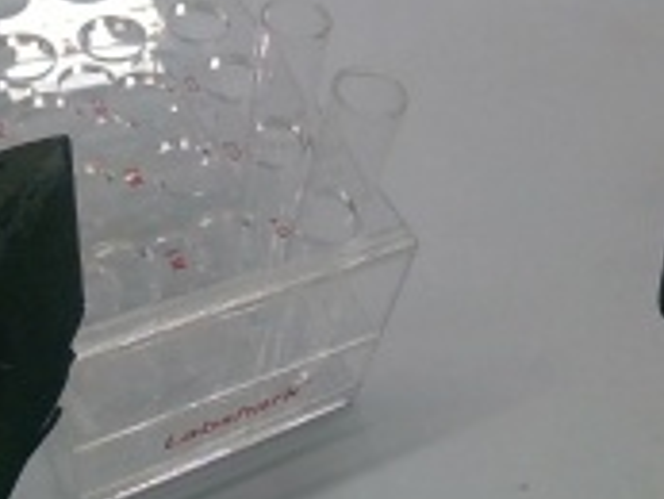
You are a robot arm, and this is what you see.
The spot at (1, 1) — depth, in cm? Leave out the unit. 21.4
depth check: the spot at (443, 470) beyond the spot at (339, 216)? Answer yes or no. yes
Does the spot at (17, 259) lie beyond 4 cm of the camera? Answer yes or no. yes
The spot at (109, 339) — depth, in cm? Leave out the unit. 15.6
